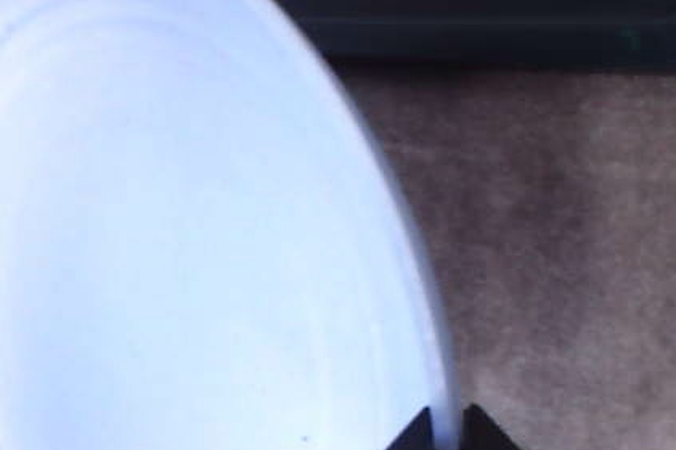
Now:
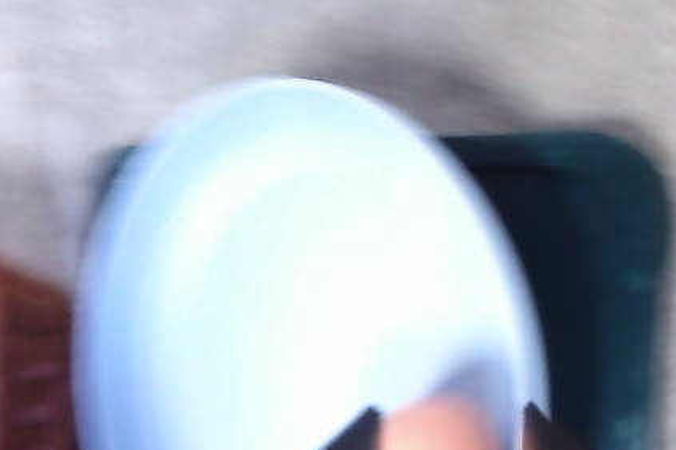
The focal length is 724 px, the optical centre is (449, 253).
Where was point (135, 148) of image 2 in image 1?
out of view
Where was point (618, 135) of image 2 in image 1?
out of view
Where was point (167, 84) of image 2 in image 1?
out of view
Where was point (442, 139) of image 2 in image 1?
out of view
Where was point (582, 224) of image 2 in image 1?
out of view
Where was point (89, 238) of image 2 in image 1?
out of view
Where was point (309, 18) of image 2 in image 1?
out of view
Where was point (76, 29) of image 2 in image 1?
out of view
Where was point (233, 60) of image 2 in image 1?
out of view
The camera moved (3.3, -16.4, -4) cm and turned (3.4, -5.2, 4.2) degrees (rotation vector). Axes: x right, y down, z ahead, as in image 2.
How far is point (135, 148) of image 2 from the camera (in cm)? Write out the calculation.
In image 1: out of view, so can't triangulate
Depth ≈ 32.7 cm
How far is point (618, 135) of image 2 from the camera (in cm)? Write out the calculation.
In image 1: out of view, so can't triangulate
Depth ≈ 20.2 cm
